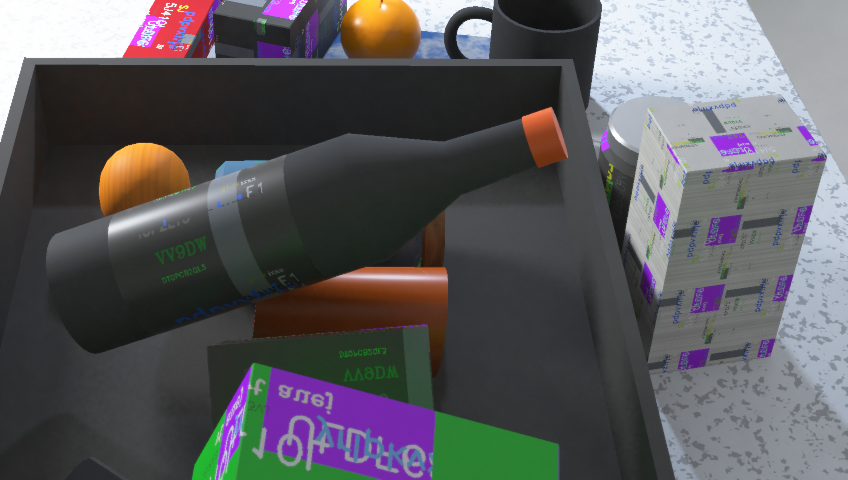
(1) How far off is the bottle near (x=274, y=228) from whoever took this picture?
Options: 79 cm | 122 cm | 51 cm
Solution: 79 cm
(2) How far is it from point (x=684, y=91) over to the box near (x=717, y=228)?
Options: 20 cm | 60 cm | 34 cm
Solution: 34 cm
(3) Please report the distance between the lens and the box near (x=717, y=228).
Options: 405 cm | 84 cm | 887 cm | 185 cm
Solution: 84 cm
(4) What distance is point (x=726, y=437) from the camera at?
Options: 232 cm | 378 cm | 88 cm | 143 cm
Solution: 88 cm
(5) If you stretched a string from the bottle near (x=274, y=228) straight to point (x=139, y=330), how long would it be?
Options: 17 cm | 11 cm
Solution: 11 cm
